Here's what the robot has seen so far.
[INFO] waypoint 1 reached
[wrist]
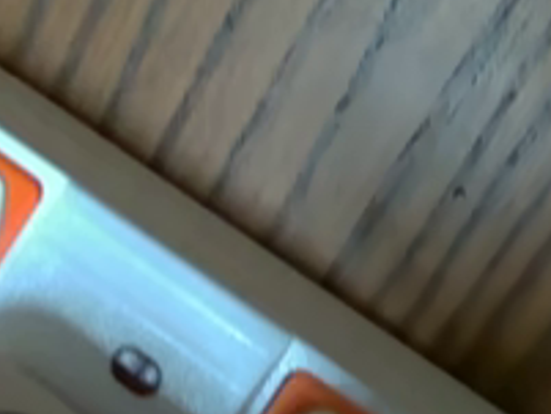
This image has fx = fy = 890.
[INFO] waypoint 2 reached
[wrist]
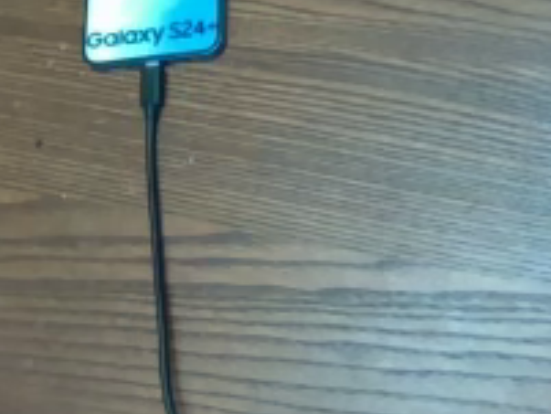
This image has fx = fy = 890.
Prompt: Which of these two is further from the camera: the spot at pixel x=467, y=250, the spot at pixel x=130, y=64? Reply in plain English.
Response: It would be the spot at pixel x=130, y=64.

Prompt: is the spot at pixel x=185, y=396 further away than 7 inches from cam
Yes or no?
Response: Yes.

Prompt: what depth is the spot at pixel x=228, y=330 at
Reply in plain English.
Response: That's 16.3 inches.

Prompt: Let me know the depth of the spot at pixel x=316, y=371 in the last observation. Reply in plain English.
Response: The depth is 15.7 inches.

